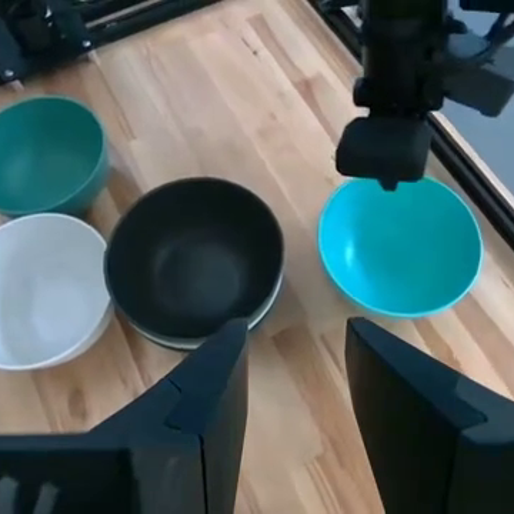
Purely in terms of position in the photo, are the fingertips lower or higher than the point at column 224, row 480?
Higher
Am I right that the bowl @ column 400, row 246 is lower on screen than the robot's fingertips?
No
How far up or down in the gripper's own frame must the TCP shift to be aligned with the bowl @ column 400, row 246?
Down: 10.4 cm
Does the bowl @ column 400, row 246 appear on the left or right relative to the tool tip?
Right
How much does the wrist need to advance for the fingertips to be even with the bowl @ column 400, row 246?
36.8 cm
